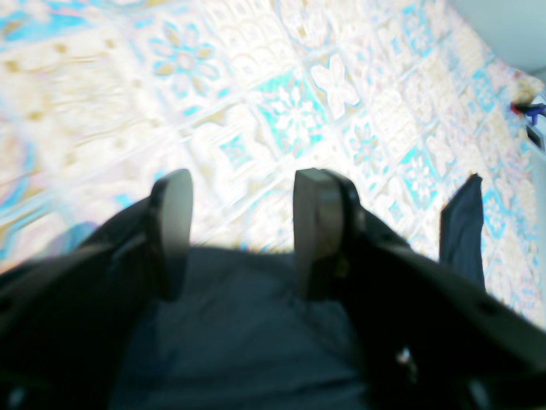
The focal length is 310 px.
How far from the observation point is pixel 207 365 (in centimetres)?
20.6

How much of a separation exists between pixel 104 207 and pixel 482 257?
589 millimetres

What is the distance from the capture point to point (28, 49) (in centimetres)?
19.3

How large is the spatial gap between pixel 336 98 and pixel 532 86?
0.716 metres

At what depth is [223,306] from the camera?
223 mm

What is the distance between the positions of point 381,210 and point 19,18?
15.27 inches

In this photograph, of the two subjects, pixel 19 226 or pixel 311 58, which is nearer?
pixel 19 226

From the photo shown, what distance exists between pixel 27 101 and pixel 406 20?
559 millimetres

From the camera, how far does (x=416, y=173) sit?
1.511ft

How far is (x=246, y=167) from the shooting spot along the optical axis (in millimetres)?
284

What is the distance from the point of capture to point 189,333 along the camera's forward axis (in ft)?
0.678

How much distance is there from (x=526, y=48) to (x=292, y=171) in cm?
74.6

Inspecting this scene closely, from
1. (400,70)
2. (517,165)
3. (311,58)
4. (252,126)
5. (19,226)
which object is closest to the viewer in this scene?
(19,226)

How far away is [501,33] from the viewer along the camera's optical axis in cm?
70.1

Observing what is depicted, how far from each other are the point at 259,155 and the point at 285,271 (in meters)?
0.111

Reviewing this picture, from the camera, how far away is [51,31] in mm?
204

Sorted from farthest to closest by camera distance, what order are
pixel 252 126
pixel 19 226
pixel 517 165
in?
pixel 517 165, pixel 252 126, pixel 19 226

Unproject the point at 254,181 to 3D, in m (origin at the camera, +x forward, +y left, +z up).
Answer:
(0.286, 0.018, 0.022)

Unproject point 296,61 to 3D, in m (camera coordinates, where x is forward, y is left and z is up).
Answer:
(0.347, -0.025, 0.160)

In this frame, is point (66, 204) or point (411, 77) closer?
point (66, 204)

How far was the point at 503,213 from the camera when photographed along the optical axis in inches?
24.77

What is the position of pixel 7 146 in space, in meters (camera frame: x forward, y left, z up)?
(0.179, 0.164, 0.036)

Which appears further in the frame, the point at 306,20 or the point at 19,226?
the point at 306,20
